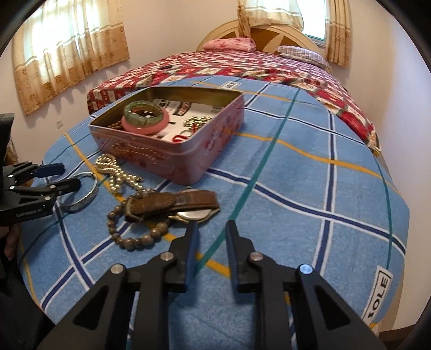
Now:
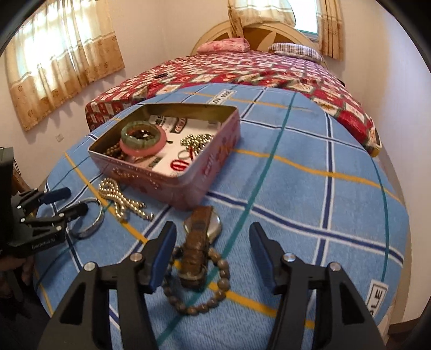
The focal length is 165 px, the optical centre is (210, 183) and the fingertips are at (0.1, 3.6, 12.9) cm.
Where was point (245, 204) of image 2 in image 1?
[248, 181]
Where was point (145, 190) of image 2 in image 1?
[144, 164]
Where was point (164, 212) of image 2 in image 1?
[162, 186]
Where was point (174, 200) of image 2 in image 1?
[174, 172]
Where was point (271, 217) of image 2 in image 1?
[273, 197]
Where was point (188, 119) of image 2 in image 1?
[192, 104]
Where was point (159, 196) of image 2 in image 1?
[159, 169]
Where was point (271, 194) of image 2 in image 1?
[274, 175]
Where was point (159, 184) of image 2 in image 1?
[160, 153]
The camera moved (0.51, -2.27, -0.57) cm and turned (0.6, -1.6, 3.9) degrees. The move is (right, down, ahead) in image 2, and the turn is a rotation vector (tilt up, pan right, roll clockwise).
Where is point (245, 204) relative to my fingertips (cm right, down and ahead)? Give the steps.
In image 1: (248, 181)
Lens distortion: small
Without the rotation = (248, 181) rotated by (-0.6, 1.6, -3.9) degrees = (253, 180)
Shift in y = 180 - 204 = -24 px
Pixels from centre = 180 - 183 = -3 px
Depth = (focal length * move down - pixels from centre * move ahead) / shift = (165 * (-2.27) - (-3) * (-0.57)) / (-24) = (-374.55 - 1.71) / (-24) = -376.26 / (-24) = 15.7 cm
Right of the camera = (x - centre x) * depth / focal length = (245 - 210) * 15.7 / 165 = 3.3 cm
Down from the camera = (y - centre y) * depth / focal length = (204 - 183) * 15.7 / 165 = 2.0 cm
Offset = (right, down, depth) - fingertips = (3.3, 2.0, 15.7) - (0.1, 3.6, 12.9) = (3.2, -1.6, 2.8) cm
Would the fingertips close on that exact spot? no
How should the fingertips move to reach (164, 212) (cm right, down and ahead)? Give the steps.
In image 1: (162, 186)
Lens distortion: small
Without the rotation = (162, 186) rotated by (-0.6, 1.6, -3.9) degrees = (167, 191)
Shift in y = 191 - 212 = -21 px
Pixels from centre = 191 - 183 = 8 px
Depth = (focal length * move down - pixels from centre * move ahead) / shift = (165 * (-2.27) - 8 * (-0.57)) / (-21) = (-374.55 - (-4.56)) / (-21) = -369.99 / (-21) = 17.6 cm
Right of the camera ~ -5.1 cm
Down from the camera ~ 3.2 cm
Offset = (right, down, depth) - fingertips = (-5.1, 3.2, 17.6) - (0.1, 3.6, 12.9) = (-5.2, -0.4, 4.7) cm
Would the fingertips close on that exact spot? no
